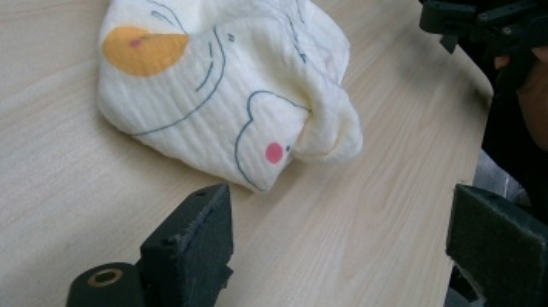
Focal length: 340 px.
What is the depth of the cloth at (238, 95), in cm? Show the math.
Real size ≈ 10.9 cm
Edges: (98, 95), (348, 95)
Size in the image = 348 - 98 = 250 px
Depth = focal length * real size / size in the image = 340 * 10.9 / 250 = 14.8 cm
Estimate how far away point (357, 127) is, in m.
0.169
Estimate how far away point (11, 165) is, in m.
0.120
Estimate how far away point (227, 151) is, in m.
0.141
